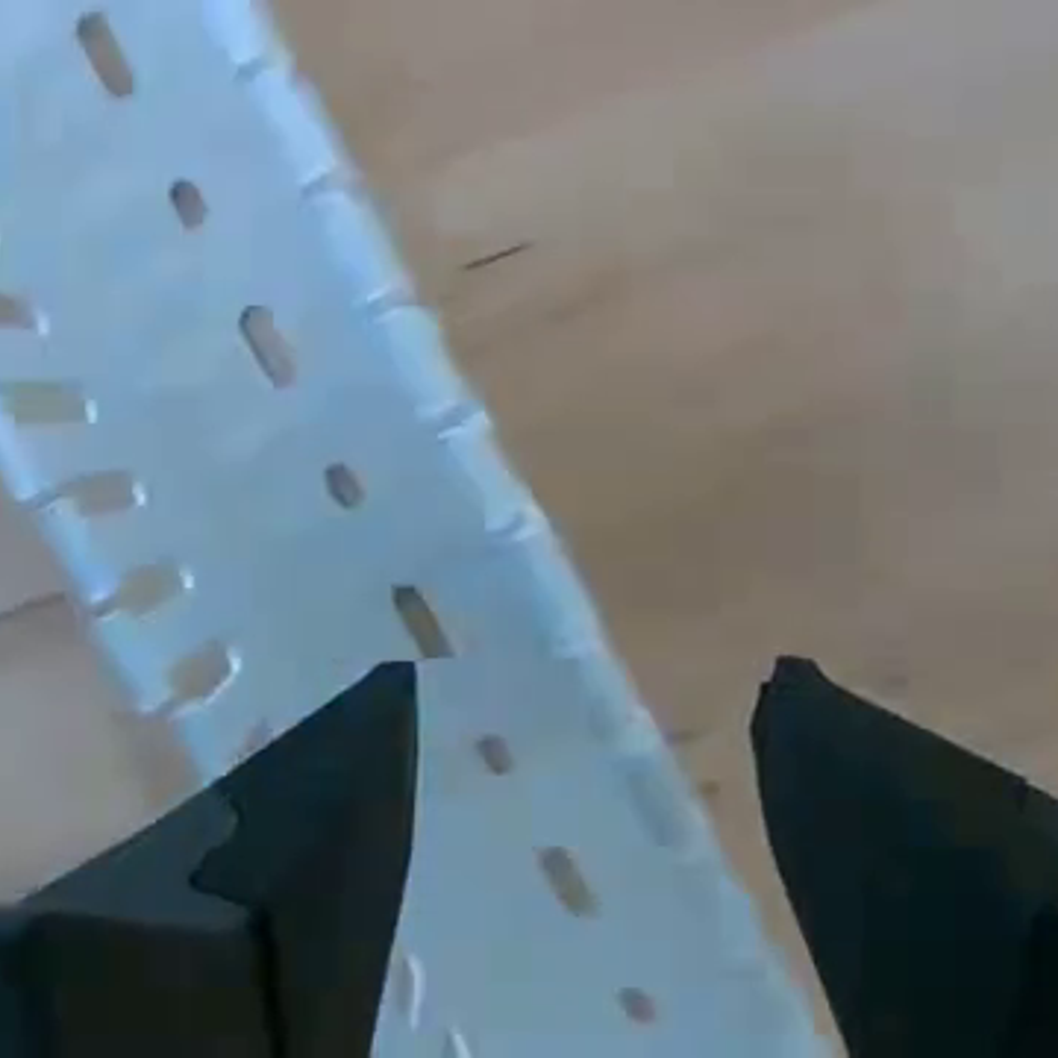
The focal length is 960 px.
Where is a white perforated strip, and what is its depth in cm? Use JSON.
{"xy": [83, 151], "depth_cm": 15.1}
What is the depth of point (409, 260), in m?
0.151
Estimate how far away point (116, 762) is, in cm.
16.6
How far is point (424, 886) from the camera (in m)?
0.165
